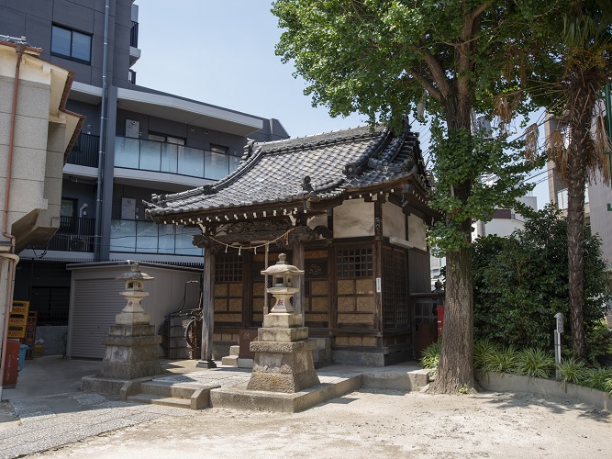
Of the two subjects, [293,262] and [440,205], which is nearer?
[440,205]

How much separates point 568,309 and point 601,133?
365cm

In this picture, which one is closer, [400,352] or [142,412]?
[142,412]

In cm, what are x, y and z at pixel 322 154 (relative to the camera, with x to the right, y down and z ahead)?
(50, -229, 1553)

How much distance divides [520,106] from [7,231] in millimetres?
11849

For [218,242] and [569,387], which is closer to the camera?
[569,387]

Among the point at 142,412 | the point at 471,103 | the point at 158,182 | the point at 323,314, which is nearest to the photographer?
the point at 142,412

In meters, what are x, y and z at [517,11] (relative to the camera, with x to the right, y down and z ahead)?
(4.15, -4.27, 9.96)

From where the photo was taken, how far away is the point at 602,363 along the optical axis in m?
10.6

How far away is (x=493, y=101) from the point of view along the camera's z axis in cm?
1181

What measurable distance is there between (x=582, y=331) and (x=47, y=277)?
18542 mm

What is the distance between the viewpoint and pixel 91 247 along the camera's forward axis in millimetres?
20039

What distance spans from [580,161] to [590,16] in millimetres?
2734

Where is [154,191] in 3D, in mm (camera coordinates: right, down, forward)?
(-6744, -1695, 22547)

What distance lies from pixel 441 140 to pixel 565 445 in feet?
20.6

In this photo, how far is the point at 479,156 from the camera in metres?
10.6

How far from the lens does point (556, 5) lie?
9530mm

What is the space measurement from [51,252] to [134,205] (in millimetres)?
4084

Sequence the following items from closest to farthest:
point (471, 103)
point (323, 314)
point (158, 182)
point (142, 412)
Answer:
point (142, 412), point (471, 103), point (323, 314), point (158, 182)

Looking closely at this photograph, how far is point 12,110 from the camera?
1010 centimetres

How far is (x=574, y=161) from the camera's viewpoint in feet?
33.7

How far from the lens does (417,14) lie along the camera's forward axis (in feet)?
31.3

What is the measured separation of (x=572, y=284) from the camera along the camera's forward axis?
33.6ft
